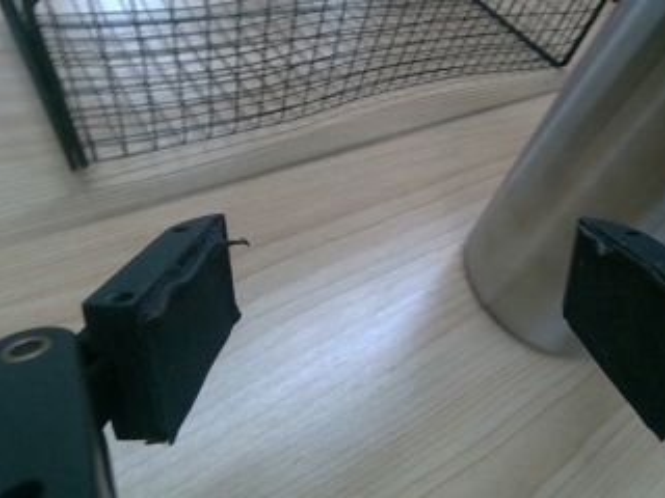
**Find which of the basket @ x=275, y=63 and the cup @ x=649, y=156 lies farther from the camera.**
The basket.

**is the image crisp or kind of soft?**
It's a bit soft and grainy, without much fine detail.

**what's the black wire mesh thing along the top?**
It looks like a wire mesh basket or tray, only partly in view.

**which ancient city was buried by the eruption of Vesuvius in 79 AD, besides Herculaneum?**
Pompeii

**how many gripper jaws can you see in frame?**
Two gripper jaws are visible, one on each side.

